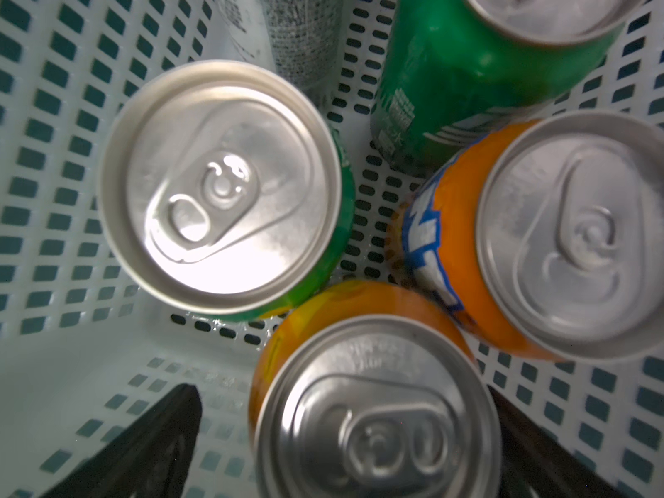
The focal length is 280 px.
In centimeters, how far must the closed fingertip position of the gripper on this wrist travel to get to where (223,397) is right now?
8.3

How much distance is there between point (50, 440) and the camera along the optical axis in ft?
0.350

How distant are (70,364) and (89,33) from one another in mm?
136

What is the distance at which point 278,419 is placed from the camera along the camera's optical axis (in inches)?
2.55

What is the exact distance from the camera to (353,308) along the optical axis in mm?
70

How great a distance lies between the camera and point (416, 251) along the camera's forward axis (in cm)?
9.8

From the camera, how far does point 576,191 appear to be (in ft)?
0.223

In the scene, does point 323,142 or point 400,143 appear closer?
point 323,142

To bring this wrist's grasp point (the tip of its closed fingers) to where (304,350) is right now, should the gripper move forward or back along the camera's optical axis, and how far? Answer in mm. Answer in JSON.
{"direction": "back", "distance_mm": 31}

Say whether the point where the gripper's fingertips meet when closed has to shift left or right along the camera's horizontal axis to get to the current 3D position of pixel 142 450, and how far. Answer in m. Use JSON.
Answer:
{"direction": "left", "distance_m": 0.046}

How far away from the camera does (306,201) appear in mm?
65

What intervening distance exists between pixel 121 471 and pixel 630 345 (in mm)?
120

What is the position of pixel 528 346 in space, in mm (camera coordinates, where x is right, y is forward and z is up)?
(50, 72, -23)

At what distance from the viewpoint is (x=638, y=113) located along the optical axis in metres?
0.123

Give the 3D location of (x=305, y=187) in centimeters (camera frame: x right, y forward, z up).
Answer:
(-0.6, 6.5, 1.4)

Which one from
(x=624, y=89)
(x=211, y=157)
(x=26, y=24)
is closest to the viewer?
(x=211, y=157)

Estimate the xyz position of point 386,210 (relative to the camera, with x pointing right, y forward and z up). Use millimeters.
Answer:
(37, 189, 25)

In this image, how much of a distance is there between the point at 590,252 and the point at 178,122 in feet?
0.332

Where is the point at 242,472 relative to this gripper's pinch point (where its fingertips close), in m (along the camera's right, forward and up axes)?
(-0.037, 0.023, -0.039)

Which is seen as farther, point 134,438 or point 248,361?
point 248,361

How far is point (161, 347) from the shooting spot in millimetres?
169

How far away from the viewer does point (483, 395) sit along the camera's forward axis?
6.6 cm

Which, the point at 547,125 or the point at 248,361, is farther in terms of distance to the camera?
the point at 248,361

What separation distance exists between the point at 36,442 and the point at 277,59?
6.63 inches

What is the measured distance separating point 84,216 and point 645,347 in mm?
197

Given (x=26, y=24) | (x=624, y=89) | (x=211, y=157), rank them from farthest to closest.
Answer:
(x=624, y=89)
(x=26, y=24)
(x=211, y=157)

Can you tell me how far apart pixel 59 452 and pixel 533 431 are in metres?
0.161
